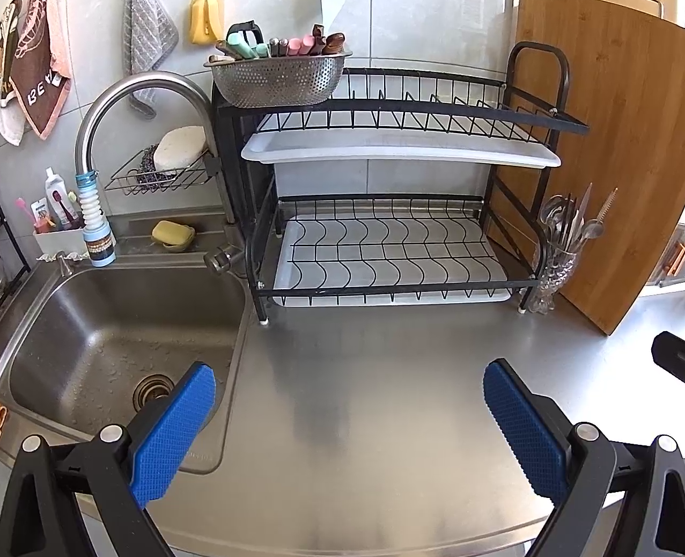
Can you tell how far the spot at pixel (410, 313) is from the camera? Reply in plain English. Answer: The camera sees the spot at pixel (410, 313) at a depth of 19 inches.
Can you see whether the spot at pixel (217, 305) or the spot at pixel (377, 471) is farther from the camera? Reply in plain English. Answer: Between the spot at pixel (377, 471) and the spot at pixel (217, 305), the one that lies farther from the camera is the spot at pixel (217, 305).
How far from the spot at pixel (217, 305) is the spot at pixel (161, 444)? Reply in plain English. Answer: The actual distance between the spot at pixel (161, 444) and the spot at pixel (217, 305) is close to 25 inches.
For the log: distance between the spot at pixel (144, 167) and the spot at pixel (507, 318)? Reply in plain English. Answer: Measured point to point, the spot at pixel (144, 167) and the spot at pixel (507, 318) are 24 inches apart.
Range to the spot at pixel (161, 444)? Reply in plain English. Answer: In camera coordinates, the spot at pixel (161, 444) has a depth of 3 inches.
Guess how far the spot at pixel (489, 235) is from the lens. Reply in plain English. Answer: The spot at pixel (489, 235) lies at roughly 24 inches from the camera.
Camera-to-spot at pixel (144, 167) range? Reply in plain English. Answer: The spot at pixel (144, 167) appears at a camera distance of 16 inches.
